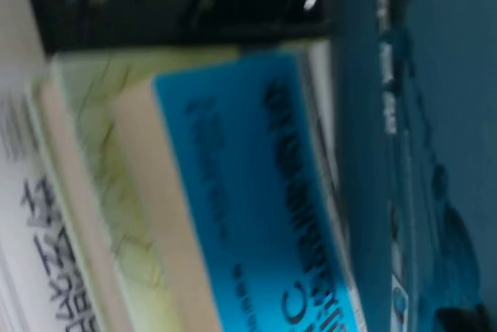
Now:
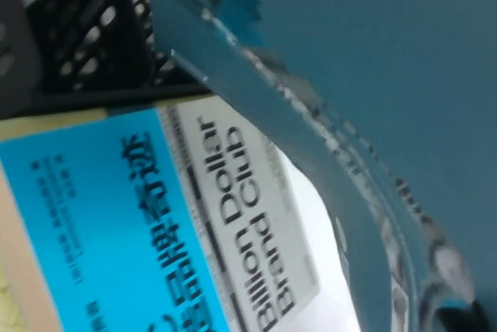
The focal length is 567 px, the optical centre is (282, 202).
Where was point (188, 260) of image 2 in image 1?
[315, 224]
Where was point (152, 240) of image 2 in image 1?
[286, 199]
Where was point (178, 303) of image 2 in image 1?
[307, 269]
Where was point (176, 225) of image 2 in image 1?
[306, 185]
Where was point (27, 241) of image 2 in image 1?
[182, 194]
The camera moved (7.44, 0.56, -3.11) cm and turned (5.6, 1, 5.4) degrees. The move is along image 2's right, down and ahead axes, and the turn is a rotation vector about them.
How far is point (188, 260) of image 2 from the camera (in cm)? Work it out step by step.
In image 1: (315, 224)
Lens distortion: small
With the camera's turn undone = (315, 224) rotated by (-5.6, -1, -5.4) degrees = (310, 277)
Parallax in x = 310 − 188 = 122 px
Pixels from centre = 310 − 282 = 28 px
Depth = (focal length × move right − pixels from centre × move ahead) ÷ parallax = (567 × 7.44 − 28 × (-3.11)) ÷ 122 = (4218.48 − (-87.08)) ÷ 122 = 4305.56 ÷ 122 = 35.3 cm
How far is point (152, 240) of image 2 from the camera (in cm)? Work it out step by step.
In image 1: (286, 199)
Lens distortion: small
With the camera's turn undone = (286, 199) rotated by (-5.6, -1, -5.4) degrees = (278, 255)
Parallax in x = 278 − 152 = 126 px
Pixels from centre = 278 − 282 = -4 px
Depth = (focal length × move right − pixels from centre × move ahead) ÷ parallax = (567 × 7.44 − (-4) × (-3.11)) ÷ 126 = (4218.48 − 12.44) ÷ 126 = 4206.04 ÷ 126 = 33.4 cm
